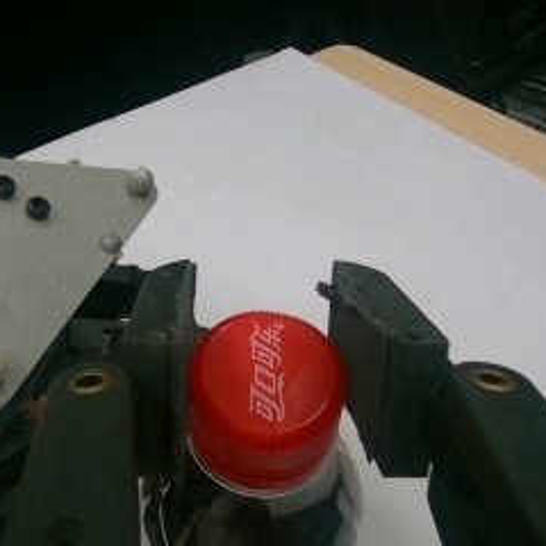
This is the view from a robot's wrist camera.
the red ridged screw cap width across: 2.8 centimetres
